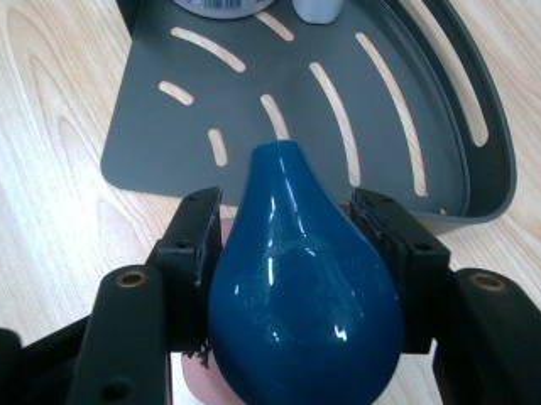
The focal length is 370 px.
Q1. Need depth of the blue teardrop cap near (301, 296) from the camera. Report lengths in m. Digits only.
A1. 0.070

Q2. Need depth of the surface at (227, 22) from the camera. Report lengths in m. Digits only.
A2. 0.242

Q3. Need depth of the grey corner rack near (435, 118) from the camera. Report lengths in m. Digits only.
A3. 0.240

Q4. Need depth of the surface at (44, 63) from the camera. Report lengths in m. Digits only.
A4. 0.224

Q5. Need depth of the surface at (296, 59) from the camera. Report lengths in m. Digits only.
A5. 0.241

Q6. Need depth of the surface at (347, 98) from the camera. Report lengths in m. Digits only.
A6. 0.239

